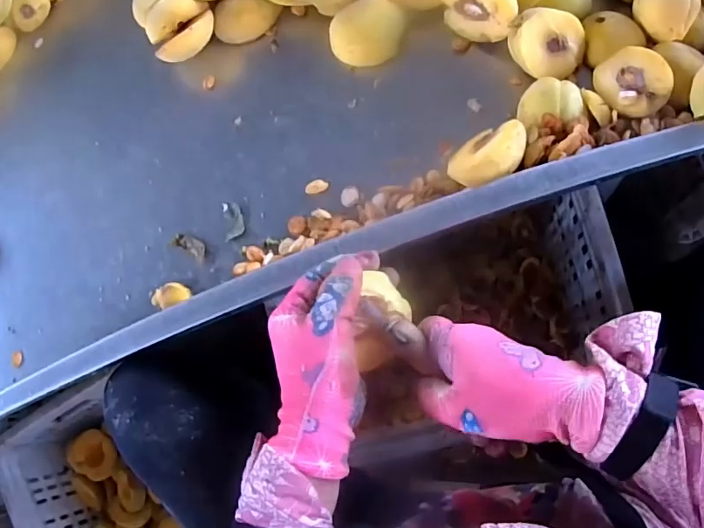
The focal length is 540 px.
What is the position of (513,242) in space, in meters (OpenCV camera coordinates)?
(0.231, -0.033, 0.751)

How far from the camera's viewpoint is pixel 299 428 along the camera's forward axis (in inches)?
12.04

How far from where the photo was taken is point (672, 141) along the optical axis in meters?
0.335

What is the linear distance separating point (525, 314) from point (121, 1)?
0.691 metres

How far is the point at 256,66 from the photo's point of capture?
50.2cm

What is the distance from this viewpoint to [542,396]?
0.271m

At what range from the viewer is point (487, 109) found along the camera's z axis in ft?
1.402

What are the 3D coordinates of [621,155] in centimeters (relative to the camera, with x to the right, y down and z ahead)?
(18.7, -8.2, 34.2)

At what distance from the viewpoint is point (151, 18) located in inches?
18.94

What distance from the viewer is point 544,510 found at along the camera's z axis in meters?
0.325

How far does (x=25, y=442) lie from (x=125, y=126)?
515mm

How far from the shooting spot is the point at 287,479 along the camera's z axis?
29.5 cm

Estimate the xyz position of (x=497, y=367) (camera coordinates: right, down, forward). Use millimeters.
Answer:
(81, 57, 287)

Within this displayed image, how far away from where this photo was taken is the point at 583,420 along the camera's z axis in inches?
10.39

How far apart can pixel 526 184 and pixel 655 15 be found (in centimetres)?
21.1
